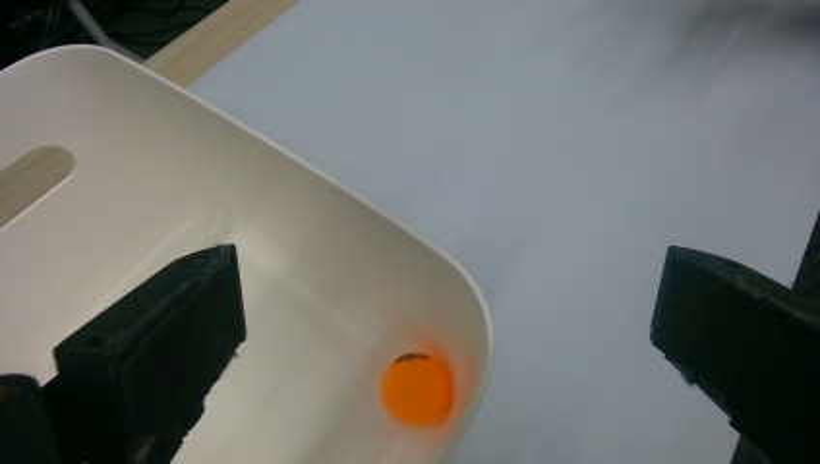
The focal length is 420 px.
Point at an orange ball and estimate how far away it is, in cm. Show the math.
Location: (416, 381)
Opposite edges: (416, 352), (416, 424)
Size in the image = 424 - 352 = 72 px
Physical size: about 4.0 cm
Distance = focal length * physical size / size in the image = 420 * 4.0 / 72 = 23.3 cm
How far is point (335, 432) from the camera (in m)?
0.254
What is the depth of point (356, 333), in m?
0.278
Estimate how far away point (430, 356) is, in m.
0.243
